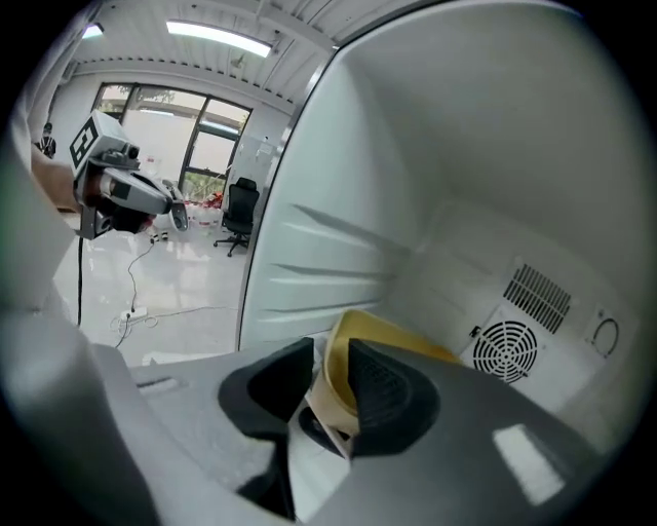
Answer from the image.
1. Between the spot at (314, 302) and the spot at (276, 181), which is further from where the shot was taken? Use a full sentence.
As for the spot at (276, 181) and the spot at (314, 302), the farther away is the spot at (314, 302).
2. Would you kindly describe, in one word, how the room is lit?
Brightly
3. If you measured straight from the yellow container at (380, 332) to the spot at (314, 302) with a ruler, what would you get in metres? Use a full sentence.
The 3D distance between the yellow container at (380, 332) and the spot at (314, 302) comes to 0.075 m.
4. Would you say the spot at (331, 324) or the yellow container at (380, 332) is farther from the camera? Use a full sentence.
Of the spot at (331, 324) and the yellow container at (380, 332), the one sitting further away is the spot at (331, 324).
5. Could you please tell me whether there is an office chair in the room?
Yes, there is.
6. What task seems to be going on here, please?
A gripper seems to be placing a yellow container into a refrigerator-like compartment or taking it out.
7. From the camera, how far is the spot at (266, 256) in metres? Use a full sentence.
The range from the camera to the spot at (266, 256) is 0.095 m.
